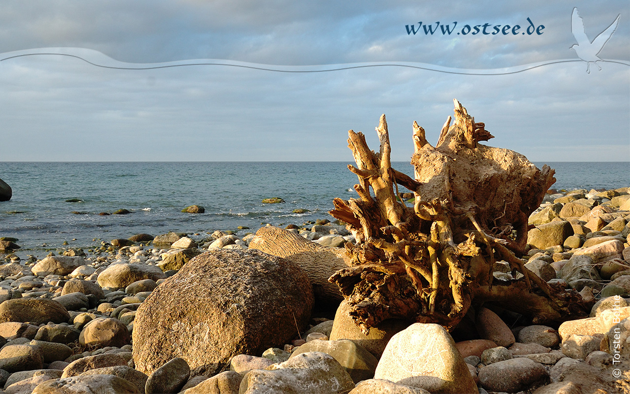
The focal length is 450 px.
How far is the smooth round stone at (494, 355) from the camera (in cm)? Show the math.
Opposite edges: (480, 361), (511, 353)
Real size ≈ 26.5 cm
Apparent size = sqrt((511 - 480)^2 + (361 - 353)^2) = 32 px
Depth = focal length * real size / apparent size = 450 * 26.5 / 32 = 372.7 cm
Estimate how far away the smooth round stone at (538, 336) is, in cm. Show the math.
Opposite edges: (518, 333), (559, 340)
Real size ≈ 38.3 cm
Apparent size = sqrt((559 - 518)^2 + (340 - 333)^2) = 42 px
Depth = focal length * real size / apparent size = 450 * 38.3 / 42 = 410.4 cm
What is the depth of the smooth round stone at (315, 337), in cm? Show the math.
Opposite edges: (305, 339), (327, 336)
Real size ≈ 22.8 cm
Apparent size = sqrt((327 - 305)^2 + (339 - 336)^2) = 22 px
Depth = focal length * real size / apparent size = 450 * 22.8 / 22 = 466.4 cm
